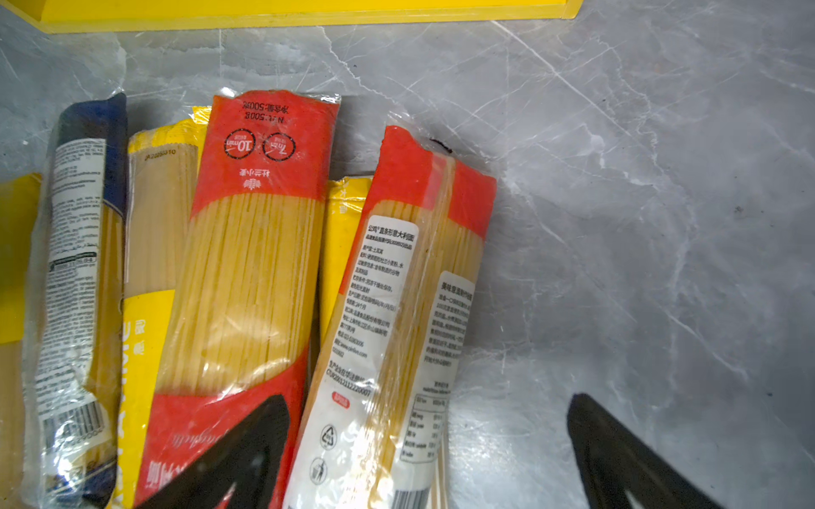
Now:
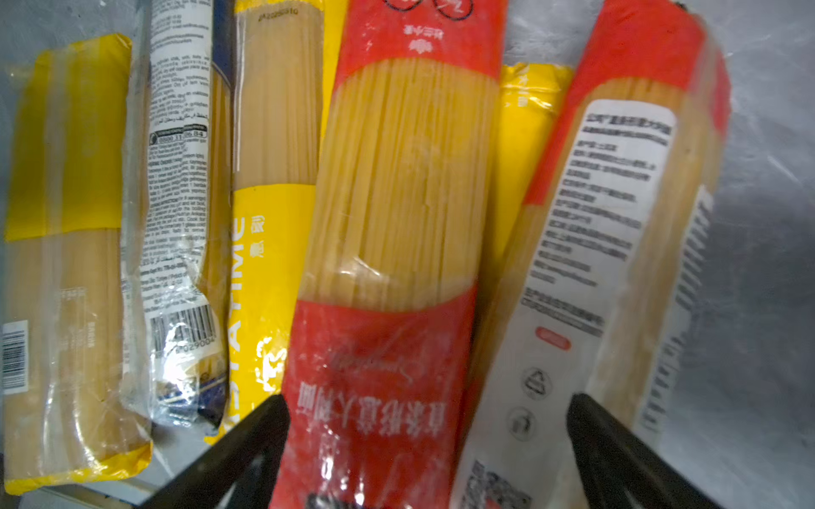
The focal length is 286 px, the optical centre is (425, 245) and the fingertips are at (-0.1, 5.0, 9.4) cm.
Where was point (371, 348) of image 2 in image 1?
[204, 426]
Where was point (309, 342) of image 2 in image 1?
[159, 428]
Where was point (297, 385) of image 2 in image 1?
[147, 464]
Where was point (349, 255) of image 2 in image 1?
[195, 353]
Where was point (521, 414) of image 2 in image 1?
[318, 463]
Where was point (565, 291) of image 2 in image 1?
[349, 362]
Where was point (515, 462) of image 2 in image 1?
[311, 502]
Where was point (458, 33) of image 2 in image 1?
[282, 170]
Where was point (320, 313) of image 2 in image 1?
[169, 402]
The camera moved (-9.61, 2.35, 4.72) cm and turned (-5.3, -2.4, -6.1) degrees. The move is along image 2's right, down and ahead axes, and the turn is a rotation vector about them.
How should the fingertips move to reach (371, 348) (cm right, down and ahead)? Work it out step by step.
Match in image 1: (204, 426)
Lens distortion: small
Corrected for the turn = (204, 426) rotated by (5.3, 2.4, 6.1) degrees = (217, 365)
Parallax in x = 217 - 371 = -154 px
Pixels from centre = 217 - 425 = -208 px
Depth = (focal length * move right - pixels from centre * move ahead) / parallax = (286 * (-9.61) - (-208) * 4.72) / (-154) = (-2748.46 - (-981.76)) / (-154) = -1766.7 / (-154) = 11.5 cm
Right of the camera ~ -2.2 cm
Down from the camera ~ 3.9 cm
Offset = (right, down, depth) - fingertips = (-2.2, 3.9, 11.5) - (-0.1, 5.0, 9.4) = (-2.1, -1.1, 2.1) cm
Between the fingers? no
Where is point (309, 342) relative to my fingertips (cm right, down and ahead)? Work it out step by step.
Match in image 1: (159, 428)
Lens distortion: small
Corrected for the turn = (159, 428) rotated by (5.3, 2.4, 6.1) degrees = (177, 361)
Parallax in x = 177 - 309 = -132 px
Pixels from centre = 177 - 425 = -248 px
Depth = (focal length * move right - pixels from centre * move ahead) / parallax = (286 * (-9.61) - (-248) * 4.72) / (-132) = (-2748.46 - (-1170.56)) / (-132) = -1577.9 / (-132) = 12.0 cm
Right of the camera ~ -4.9 cm
Down from the camera ~ 3.9 cm
Offset = (right, down, depth) - fingertips = (-4.9, 3.9, 12.0) - (-0.1, 5.0, 9.4) = (-4.8, -1.1, 2.6) cm
Between the fingers? no
